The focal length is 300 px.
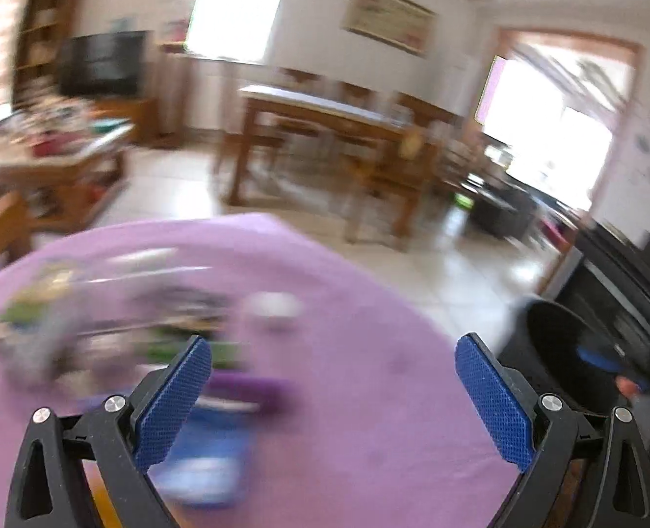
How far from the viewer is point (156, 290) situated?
26.6 centimetres

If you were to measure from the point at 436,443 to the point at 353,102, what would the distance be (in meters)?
3.451

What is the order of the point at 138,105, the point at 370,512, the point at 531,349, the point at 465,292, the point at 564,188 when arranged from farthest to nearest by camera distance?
the point at 564,188 > the point at 138,105 > the point at 465,292 > the point at 531,349 > the point at 370,512

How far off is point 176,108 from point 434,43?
2966mm

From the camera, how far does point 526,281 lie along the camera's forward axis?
2.274 meters

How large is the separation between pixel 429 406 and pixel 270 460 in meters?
0.146

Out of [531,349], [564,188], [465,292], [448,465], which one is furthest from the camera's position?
[564,188]

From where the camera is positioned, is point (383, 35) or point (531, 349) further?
point (383, 35)

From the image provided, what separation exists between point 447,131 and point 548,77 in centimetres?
323.9

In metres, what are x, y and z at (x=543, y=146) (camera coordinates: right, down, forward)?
(3.278, -1.743, 3.434)

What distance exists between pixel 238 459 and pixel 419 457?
0.137 metres

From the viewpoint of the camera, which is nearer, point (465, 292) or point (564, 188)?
point (465, 292)

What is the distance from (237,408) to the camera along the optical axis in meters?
0.190

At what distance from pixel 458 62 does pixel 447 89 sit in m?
0.375

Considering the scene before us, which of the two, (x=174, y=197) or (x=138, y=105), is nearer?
(x=174, y=197)

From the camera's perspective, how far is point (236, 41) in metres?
2.493

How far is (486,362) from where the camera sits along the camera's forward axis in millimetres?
85

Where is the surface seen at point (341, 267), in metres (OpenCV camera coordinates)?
(0.020, 0.004, 0.380)

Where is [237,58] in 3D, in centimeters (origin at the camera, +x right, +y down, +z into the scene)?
(-95.2, -219.1, 261.3)

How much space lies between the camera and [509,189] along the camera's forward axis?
250.9cm

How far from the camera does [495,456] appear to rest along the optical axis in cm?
19.9

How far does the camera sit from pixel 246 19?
236.5 centimetres

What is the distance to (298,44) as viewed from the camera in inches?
102.14
